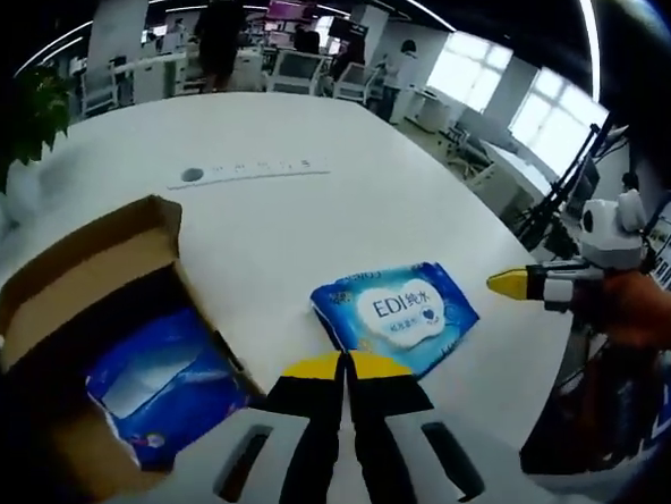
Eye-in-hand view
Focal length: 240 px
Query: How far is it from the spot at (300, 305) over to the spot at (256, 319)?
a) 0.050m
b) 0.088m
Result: a
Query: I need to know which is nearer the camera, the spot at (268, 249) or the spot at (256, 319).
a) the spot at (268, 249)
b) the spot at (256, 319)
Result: b
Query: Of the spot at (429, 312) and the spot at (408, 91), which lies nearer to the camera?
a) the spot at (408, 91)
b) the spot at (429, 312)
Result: b
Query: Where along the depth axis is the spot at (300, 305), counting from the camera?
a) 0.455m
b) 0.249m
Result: b
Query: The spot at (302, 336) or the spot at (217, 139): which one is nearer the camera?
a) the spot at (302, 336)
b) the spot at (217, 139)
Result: a
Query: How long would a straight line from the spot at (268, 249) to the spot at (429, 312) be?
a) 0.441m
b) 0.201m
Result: b
